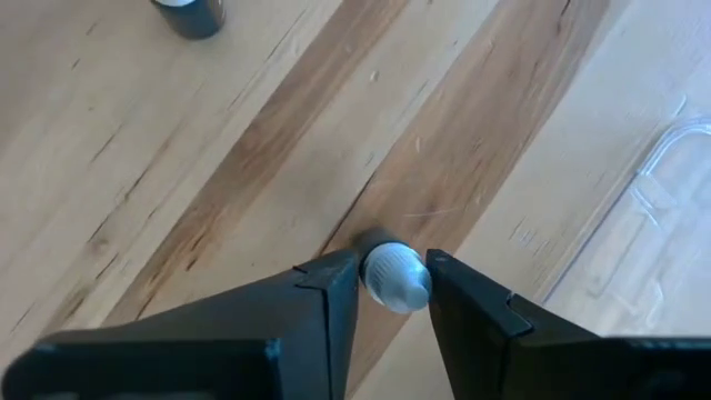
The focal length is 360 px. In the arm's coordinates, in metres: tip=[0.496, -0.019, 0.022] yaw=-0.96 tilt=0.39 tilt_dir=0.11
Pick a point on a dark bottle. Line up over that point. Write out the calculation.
Dark bottle: at (193, 17)
Spot straight below the gripper: (397, 263)
Offset right in the picture ≈ -0.060 m
Offset up in the picture ≈ 0.073 m
Picture right, in the arm's axes = (cos(yaw), sin(yaw)) = (cos(-0.96), sin(-0.96)) = (0.574, -0.819)
Picture up, in the arm's axes = (-sin(yaw), cos(yaw)) = (0.819, 0.574)
Move = offset right × picture right + offset up × picture up = -0.060 × (0.574, -0.819) + 0.073 × (0.819, 0.574) = (0.025, 0.091) m
Target = tip + move = (0.496, -0.019) + (0.025, 0.091) = (0.521, 0.072) m
Distance to move = √(0.025² + 0.091²) = 0.094 m
Lined up before the move (within 0.02 m)? 0.094 ≥ 0.02, so no
